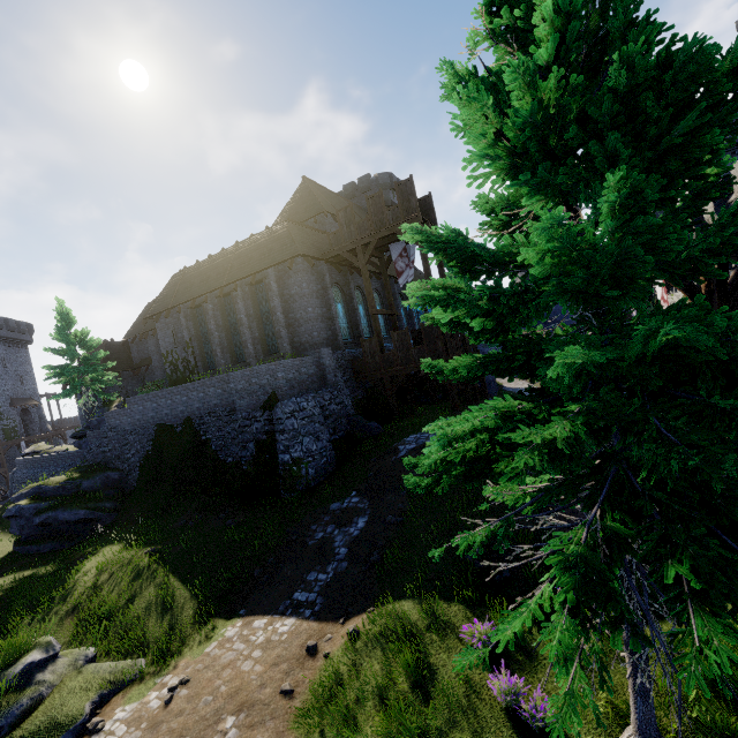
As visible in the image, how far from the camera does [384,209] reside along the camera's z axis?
69.3 feet

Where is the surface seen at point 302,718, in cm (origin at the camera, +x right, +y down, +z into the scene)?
(-129, 682, 719)

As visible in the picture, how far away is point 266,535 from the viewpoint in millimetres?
13734

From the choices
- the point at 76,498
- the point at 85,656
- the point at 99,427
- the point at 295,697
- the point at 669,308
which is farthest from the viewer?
the point at 99,427

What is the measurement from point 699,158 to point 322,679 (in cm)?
1070

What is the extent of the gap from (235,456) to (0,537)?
22.5m

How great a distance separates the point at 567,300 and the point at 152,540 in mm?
19069

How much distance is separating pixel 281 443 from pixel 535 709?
13.1 meters

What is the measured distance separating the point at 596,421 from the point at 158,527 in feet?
65.5

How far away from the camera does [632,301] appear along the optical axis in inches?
130

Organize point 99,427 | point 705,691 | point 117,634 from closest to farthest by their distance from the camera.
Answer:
point 705,691 < point 117,634 < point 99,427

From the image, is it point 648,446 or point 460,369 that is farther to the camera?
point 460,369

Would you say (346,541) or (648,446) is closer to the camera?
(648,446)

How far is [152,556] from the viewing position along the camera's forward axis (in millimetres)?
14656

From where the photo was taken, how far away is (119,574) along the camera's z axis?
14.5 m

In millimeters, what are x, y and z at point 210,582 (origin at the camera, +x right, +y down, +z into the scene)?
(-5475, 7386, 12742)

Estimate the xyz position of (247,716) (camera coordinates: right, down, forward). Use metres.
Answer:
(-2.53, 7.22, 7.66)

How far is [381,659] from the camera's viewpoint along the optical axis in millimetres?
7781

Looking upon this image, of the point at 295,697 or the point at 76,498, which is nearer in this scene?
the point at 295,697

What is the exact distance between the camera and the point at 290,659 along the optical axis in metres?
8.77

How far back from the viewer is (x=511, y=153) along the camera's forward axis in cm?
377

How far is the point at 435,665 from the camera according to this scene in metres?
7.20

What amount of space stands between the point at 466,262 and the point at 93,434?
31.2 m
